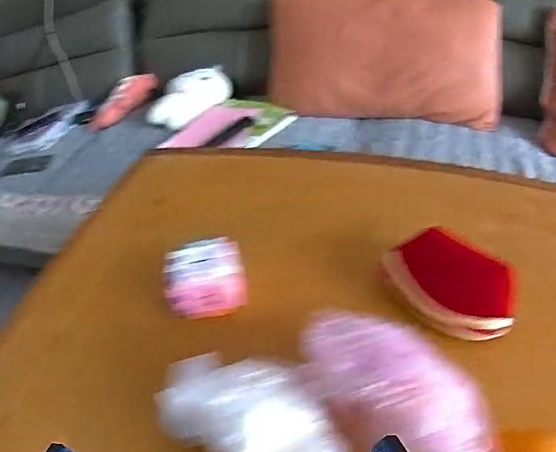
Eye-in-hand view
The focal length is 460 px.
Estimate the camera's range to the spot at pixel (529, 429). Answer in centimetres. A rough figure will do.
22cm.

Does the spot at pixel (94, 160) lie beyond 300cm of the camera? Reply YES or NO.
NO.

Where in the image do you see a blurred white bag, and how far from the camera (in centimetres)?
(263, 439), 19cm

